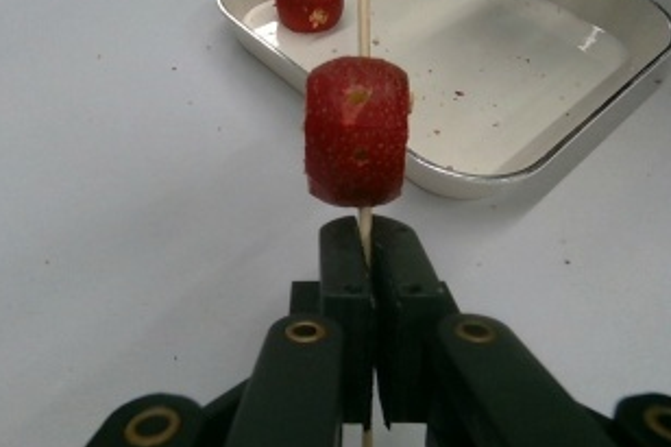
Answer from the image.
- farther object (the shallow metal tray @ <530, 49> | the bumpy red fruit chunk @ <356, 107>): the shallow metal tray
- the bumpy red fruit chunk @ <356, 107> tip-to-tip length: 2.5 cm
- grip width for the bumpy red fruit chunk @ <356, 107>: 1.7 cm
